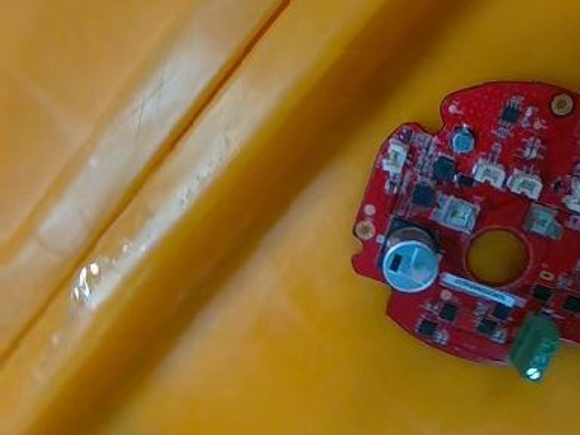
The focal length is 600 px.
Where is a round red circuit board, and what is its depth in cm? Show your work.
Location: (514, 227)
Endpoints: (471, 362), (561, 87)
Size in pixels = sqrt((561 - 471)**2 + (362 - 87)**2) = 289 px
Physical size ~ 9.1 cm
Distance from the camera = focal length * physical size / size in pixels = 600 * 9.1 / 289 = 18.9 cm
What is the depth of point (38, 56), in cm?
18.8
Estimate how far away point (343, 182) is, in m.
0.191
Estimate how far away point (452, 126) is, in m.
0.175
